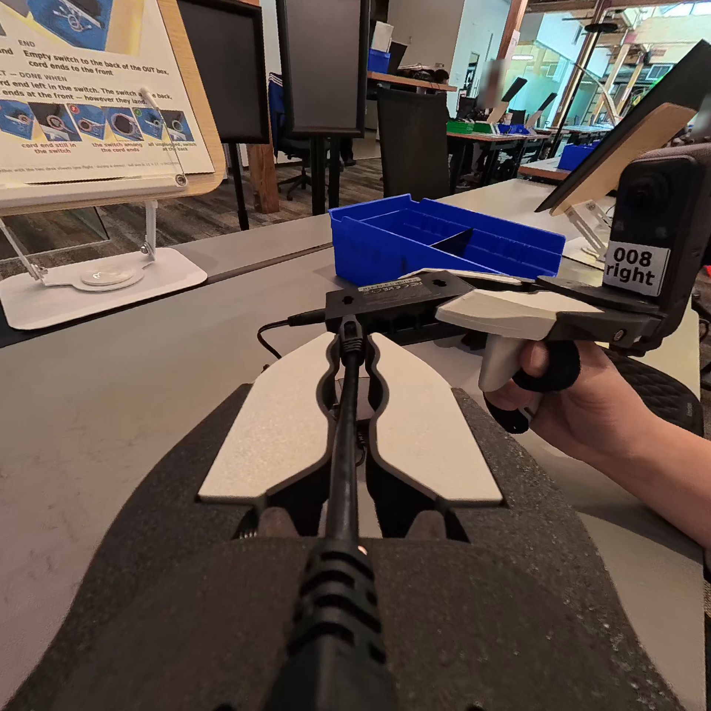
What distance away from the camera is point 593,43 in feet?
14.345

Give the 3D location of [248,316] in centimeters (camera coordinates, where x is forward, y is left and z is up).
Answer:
(39.6, 14.2, 5.2)

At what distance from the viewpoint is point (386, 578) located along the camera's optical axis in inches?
1.88

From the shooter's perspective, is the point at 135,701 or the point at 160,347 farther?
the point at 160,347

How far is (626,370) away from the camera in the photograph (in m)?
0.336

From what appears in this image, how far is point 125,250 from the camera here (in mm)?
2163

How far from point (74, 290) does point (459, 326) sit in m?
0.506

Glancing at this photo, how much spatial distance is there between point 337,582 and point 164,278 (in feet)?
1.675

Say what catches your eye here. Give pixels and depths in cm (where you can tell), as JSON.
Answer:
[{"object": "blue bin", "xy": [442, 246]}, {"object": "thin black power wire", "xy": [261, 338]}, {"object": "instruction sheet", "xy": [96, 96], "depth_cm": 30.5}, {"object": "white stand", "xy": [96, 284], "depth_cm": 40.5}, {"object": "black ethernet cord", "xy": [348, 404]}]

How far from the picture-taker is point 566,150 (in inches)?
62.91

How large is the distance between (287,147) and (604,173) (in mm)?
3402

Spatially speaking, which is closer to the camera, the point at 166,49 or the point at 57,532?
the point at 57,532

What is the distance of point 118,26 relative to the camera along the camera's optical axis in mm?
308

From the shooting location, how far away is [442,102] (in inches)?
49.83

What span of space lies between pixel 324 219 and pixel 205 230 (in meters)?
2.324

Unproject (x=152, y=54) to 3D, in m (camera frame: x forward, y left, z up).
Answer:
(0.330, 0.225, 0.333)

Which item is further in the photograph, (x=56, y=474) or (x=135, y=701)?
(x=56, y=474)

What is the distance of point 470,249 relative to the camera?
1.721 feet
